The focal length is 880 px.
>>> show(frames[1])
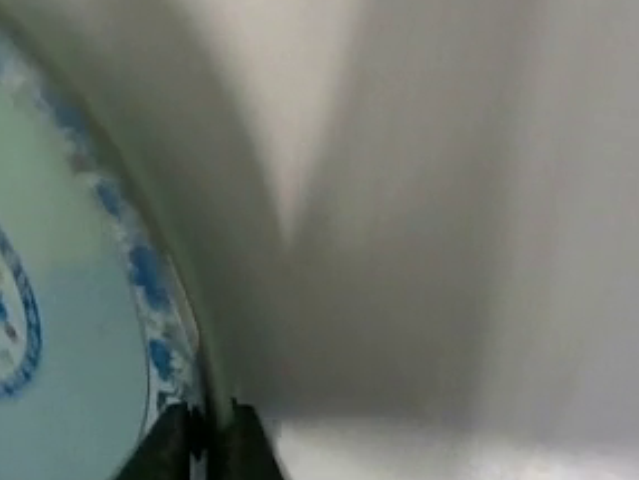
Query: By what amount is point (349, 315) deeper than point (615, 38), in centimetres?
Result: 3.0 cm.
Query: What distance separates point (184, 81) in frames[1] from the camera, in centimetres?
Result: 13.0 cm.
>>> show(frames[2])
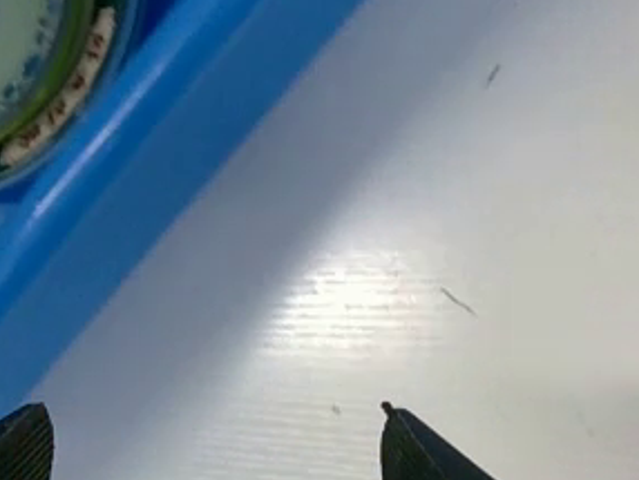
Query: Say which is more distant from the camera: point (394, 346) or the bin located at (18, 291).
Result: Point (394, 346).
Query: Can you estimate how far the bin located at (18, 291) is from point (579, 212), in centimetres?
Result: 22.4 cm.
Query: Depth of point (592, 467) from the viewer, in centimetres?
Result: 35.9 cm.
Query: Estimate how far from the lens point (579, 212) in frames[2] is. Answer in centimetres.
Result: 36.9 cm.
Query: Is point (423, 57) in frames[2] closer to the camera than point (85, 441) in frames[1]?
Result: No.
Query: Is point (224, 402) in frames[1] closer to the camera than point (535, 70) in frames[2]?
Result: Yes.
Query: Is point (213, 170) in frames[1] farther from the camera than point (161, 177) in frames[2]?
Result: No.
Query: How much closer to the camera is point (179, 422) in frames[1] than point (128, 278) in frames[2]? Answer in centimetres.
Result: 28.7 cm.
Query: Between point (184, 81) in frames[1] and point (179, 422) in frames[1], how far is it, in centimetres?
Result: 5.1 cm.
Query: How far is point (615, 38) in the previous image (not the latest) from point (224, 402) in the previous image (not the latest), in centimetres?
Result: 8.1 cm.
